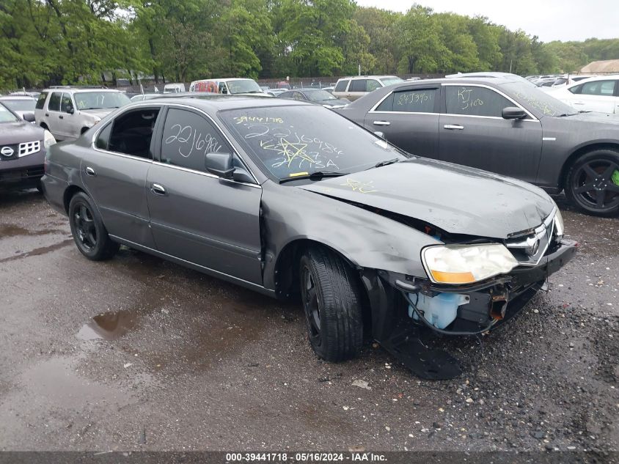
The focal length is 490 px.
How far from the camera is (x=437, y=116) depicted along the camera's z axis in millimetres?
6928

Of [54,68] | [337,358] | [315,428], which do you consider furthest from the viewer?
[54,68]

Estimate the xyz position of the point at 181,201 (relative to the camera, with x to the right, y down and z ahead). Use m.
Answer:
(-1.01, -0.24, 3.87)

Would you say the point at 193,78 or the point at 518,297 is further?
the point at 193,78

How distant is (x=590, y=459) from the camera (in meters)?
2.29

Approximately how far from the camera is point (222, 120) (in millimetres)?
3764

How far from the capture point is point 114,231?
4.70 meters

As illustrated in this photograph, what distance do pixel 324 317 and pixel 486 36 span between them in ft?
288

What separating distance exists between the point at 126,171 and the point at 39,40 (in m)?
37.8

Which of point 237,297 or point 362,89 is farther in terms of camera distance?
point 362,89

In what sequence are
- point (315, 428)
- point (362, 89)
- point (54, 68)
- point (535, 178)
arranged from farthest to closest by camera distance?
point (54, 68) > point (362, 89) > point (535, 178) > point (315, 428)

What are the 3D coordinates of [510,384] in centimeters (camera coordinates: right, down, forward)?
(117, 89, 286)

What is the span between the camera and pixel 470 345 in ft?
10.8

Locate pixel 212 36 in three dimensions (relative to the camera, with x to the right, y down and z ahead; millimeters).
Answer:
(-9910, -19964, 50165)

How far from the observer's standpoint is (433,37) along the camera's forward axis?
226 feet

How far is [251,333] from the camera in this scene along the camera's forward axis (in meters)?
3.63

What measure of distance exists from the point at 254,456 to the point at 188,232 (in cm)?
194

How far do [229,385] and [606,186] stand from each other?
16.6 ft

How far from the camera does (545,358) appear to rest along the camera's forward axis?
10.1 feet

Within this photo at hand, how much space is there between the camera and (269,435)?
2.59 meters

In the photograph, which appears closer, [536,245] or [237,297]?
[536,245]

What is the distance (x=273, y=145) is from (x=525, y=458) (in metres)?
2.55

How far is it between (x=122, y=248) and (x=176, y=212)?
77.3 inches
